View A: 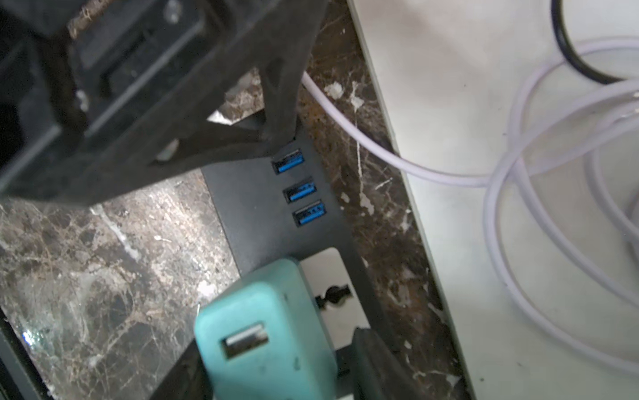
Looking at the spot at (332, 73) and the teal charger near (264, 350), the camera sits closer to the teal charger near (264, 350).
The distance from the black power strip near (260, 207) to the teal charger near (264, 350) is 5.8 cm.
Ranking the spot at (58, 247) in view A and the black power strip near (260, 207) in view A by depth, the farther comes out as the spot at (58, 247) in view A.
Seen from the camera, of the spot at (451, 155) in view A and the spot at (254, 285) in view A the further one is the spot at (451, 155) in view A.
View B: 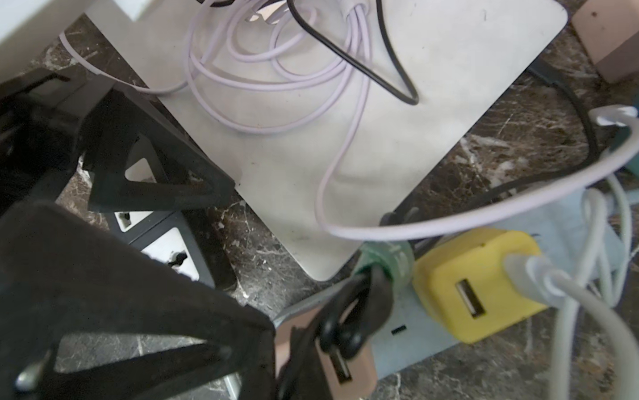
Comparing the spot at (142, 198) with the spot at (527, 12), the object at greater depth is the spot at (527, 12).
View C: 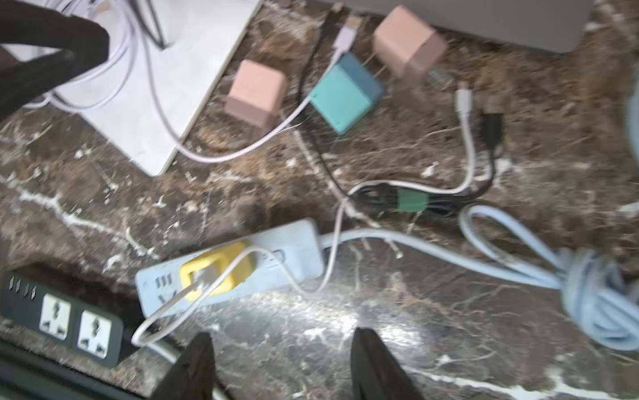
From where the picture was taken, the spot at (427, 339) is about 26.5 cm away.
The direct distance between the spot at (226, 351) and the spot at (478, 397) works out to 21.4 cm.
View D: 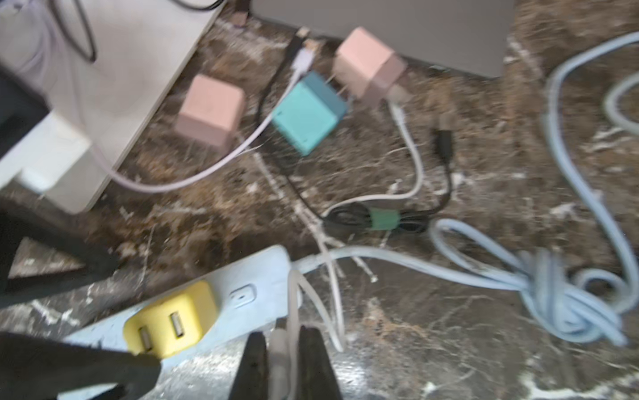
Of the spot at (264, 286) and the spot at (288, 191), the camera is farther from the spot at (288, 191).
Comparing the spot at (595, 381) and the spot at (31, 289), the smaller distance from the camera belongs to the spot at (31, 289).
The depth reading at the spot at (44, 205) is 21.6 cm.
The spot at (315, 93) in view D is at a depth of 22.1 cm.
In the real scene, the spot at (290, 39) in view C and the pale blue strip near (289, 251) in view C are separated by 17.5 cm, point to point.
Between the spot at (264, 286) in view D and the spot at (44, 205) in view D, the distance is 18.8 cm.
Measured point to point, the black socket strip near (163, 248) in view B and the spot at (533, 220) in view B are 20.1 cm apart.
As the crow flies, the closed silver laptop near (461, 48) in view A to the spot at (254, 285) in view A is 13.1 cm.
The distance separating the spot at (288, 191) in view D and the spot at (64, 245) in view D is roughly 15.8 cm.
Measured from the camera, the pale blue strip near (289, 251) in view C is 24.6 cm away.
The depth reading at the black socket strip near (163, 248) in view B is 17.5 cm.
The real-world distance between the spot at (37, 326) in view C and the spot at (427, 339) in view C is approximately 37.4 cm.
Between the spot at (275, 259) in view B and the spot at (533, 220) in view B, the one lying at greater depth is the spot at (275, 259) in view B.
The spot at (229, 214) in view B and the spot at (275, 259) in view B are 4.4 cm apart.
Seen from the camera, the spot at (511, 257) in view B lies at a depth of 11.5 cm.
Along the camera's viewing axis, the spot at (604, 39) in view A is 13.6 cm out.
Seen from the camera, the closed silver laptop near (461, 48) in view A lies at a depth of 13.9 cm.
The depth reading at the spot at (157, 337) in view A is 15.4 cm.
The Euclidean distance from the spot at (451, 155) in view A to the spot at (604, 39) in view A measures 7.5 cm.
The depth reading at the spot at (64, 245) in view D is 18.1 cm.
